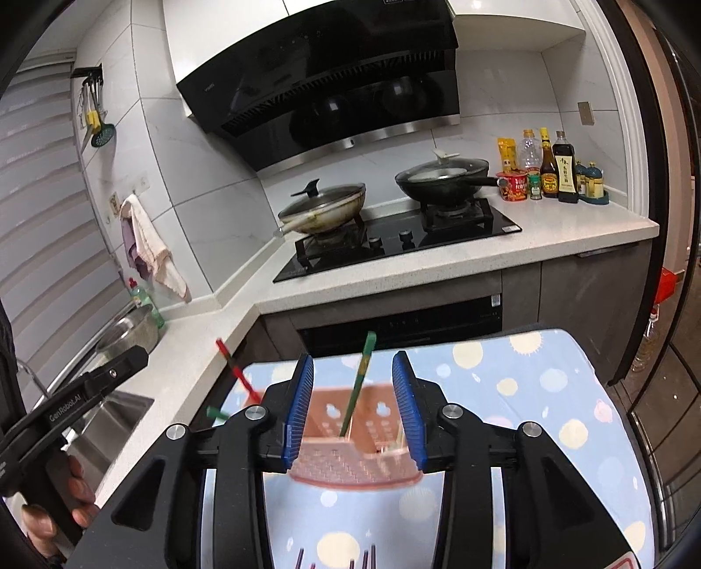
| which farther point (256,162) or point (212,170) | point (256,162) |
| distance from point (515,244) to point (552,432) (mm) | 469 |
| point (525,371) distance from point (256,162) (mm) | 1164 |
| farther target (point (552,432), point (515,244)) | point (515,244) |
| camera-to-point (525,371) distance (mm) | 352 |
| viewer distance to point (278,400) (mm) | 86 |
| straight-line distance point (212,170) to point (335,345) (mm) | 759 |
